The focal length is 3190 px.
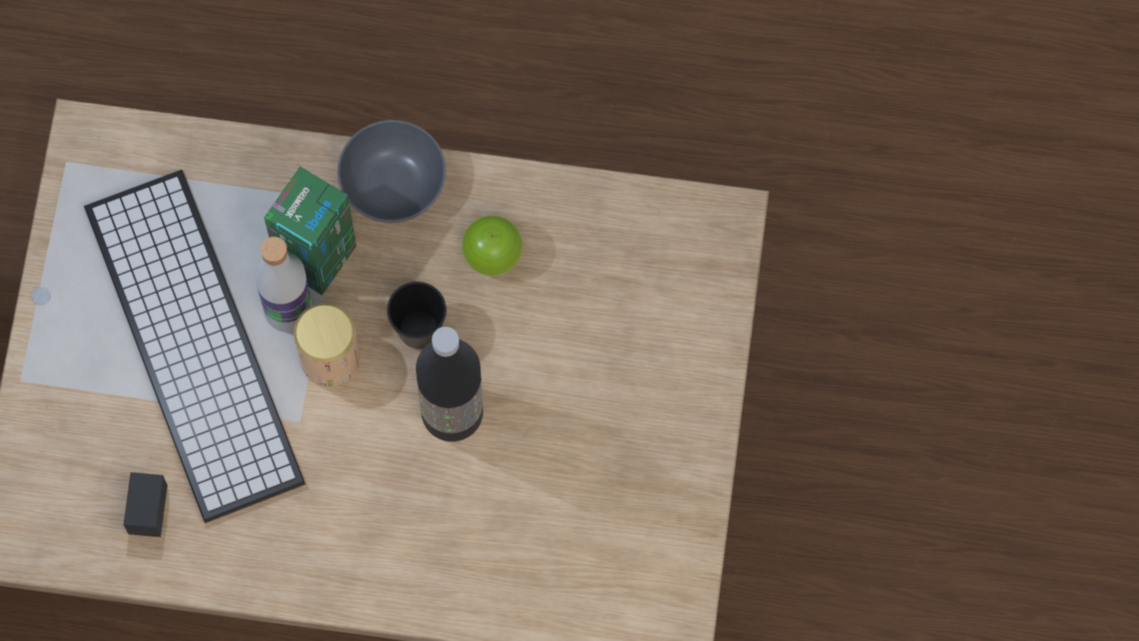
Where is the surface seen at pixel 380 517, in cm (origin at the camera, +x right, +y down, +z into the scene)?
(-22.8, 23.8, 385.8)

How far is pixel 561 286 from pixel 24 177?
126.5 cm

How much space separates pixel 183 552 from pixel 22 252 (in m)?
1.143

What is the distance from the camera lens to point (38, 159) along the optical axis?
4.901 m

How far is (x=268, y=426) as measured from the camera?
12.708 feet

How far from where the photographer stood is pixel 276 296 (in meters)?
3.793

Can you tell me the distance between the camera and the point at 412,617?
3.822m

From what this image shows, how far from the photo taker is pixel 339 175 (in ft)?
12.915

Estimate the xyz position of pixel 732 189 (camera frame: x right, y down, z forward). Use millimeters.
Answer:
(204, -163, 3988)

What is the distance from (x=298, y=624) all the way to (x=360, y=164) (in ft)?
1.905

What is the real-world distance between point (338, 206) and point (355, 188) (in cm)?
19.5

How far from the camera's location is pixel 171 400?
388.2 centimetres

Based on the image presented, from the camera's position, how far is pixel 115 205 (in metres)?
3.956

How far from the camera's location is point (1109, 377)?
481.2 cm

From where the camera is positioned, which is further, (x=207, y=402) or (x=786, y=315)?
(x=786, y=315)

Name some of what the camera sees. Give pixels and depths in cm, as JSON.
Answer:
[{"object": "bottle", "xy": [449, 386], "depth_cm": 369.2}, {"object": "bowl", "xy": [391, 171], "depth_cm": 398.7}]

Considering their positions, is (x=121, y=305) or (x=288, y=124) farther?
(x=288, y=124)
